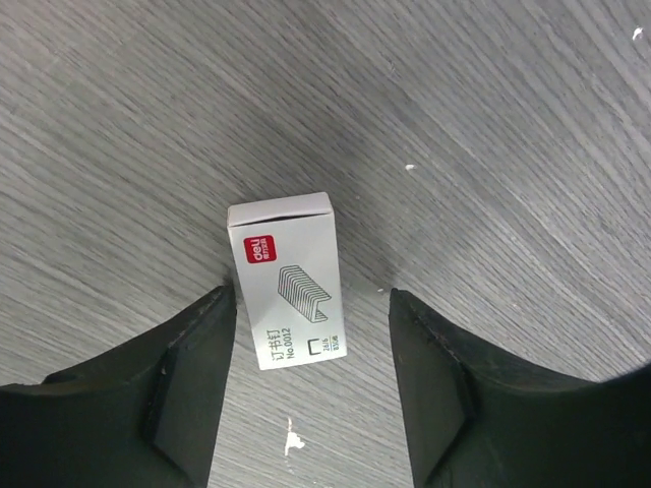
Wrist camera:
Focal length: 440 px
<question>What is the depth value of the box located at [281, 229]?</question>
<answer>The depth is 123 mm.</answer>
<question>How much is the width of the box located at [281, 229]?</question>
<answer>Looks like 29 mm.</answer>
